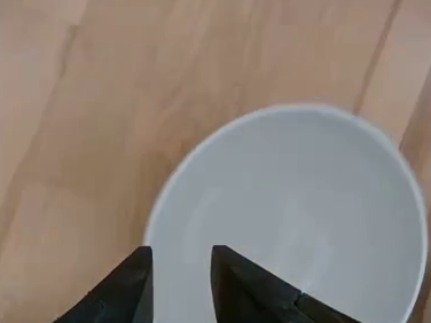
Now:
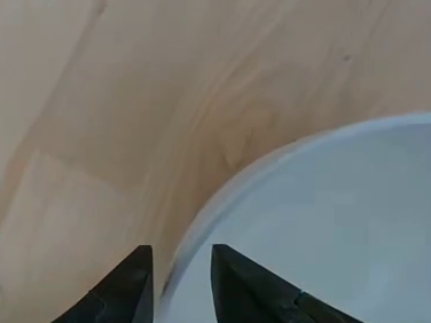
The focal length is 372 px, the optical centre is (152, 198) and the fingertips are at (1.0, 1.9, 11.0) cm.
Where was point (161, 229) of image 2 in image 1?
[128, 229]
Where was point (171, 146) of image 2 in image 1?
[127, 161]
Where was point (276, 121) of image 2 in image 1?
[198, 130]
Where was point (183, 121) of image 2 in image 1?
[134, 142]
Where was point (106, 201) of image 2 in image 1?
[83, 212]
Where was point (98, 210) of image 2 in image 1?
[78, 220]
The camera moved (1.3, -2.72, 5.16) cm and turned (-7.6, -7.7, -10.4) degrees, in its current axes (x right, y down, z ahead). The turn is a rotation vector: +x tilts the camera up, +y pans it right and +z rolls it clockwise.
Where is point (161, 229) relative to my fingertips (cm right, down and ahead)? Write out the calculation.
In image 1: (128, 229)
Lens distortion: small
With the camera's turn undone = (128, 229) rotated by (7.6, 7.7, 10.4) degrees = (177, 179)
Disparity in y = 179 − 229 = -50 px
Pixels from centre = 179 − 198 = -19 px
Depth = (focal length × move down − pixels from centre × move ahead) / disparity = (372 × (-2.72) − (-19) × 5.16) / (-50) = (-1011.84 − (-98.04)) / (-50) = -913.8 / (-50) = 18.3 cm
Right of the camera = (x − centre x) × depth / focal length = (161 − 152) × 18.3 / 372 = 0.4 cm
Down from the camera = (y − centre y) × depth / focal length = (229 − 198) × 18.3 / 372 = 1.5 cm
Offset = (right, down, depth) − fingertips = (0.4, 1.5, 18.3) − (1.0, 1.9, 11.0) = (-0.6, -0.4, 7.3) cm
Between the fingers? no
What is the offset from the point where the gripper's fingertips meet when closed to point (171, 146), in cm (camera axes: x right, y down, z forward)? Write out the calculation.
In image 1: (127, 161)
Lens distortion: small
With the camera's turn undone = (127, 161) rotated by (7.6, 7.7, 10.4) degrees = (189, 111)
Disparity in y = 111 − 146 = -35 px
Pixels from centre = 111 − 198 = -87 px
Depth = (focal length × move down − pixels from centre × move ahead) / disparity = (372 × (-2.72) − (-87) × 5.16) / (-35) = (-1011.84 − (-448.92)) / (-35) = -562.92 / (-35) = 16.1 cm
Right of the camera = (x − centre x) × depth / focal length = (171 − 152) × 16.1 / 372 = 0.8 cm
Down from the camera = (y − centre y) × depth / focal length = (146 − 198) × 16.1 / 372 = -2.3 cm
Offset = (right, down, depth) − fingertips = (0.8, -2.3, 16.1) − (1.0, 1.9, 11.0) = (-0.2, -4.2, 5.1) cm
Between the fingers? no
